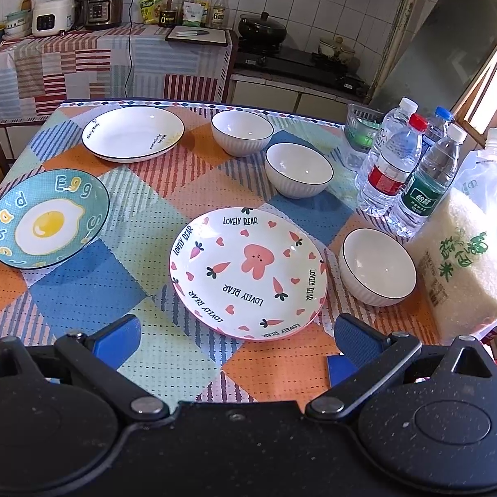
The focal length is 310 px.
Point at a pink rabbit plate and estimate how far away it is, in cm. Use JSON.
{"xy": [248, 272], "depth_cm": 41.3}
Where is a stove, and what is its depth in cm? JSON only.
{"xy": [298, 62], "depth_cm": 134.8}
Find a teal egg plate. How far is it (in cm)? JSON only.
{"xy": [48, 218], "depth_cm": 41.2}
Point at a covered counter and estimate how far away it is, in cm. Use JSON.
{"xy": [105, 66], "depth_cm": 119.6}
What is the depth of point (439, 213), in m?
0.398
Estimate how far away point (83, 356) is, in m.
0.075
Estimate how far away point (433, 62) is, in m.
0.803
